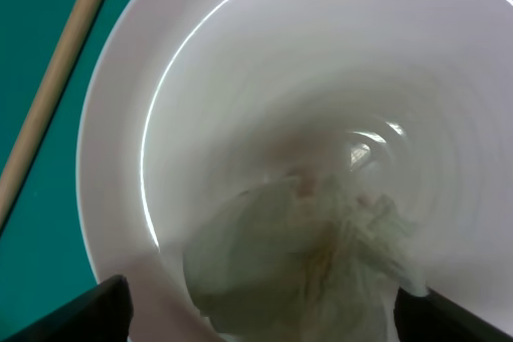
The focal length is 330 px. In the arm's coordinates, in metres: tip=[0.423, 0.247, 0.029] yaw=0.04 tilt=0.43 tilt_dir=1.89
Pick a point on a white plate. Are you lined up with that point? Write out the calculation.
White plate: pixel (438, 71)
Spot straight below the gripper: (267, 275)
Error right in the image ≈ 0.059 m
Error up in the image ≈ 0.071 m
Image right, in the arm's axes = (cos(yaw), sin(yaw)) = (cos(0.04), sin(0.04)) = (0.999, 0.040)
Image up, in the arm's axes = (-sin(yaw), cos(yaw)) = (-0.040, 0.999)
Move = error right × image right + error up × image up = 0.059 × (0.999, 0.040) + 0.071 × (-0.040, 0.999) = (0.056, 0.073) m
Goal = tip + move = (0.423, 0.247) + (0.056, 0.073) = (0.479, 0.320) m
Length of the move = √(0.056² + 0.073²) = 0.092 m
Lined up (within 0.02 m)? 0.092 ≥ 0.02, so no
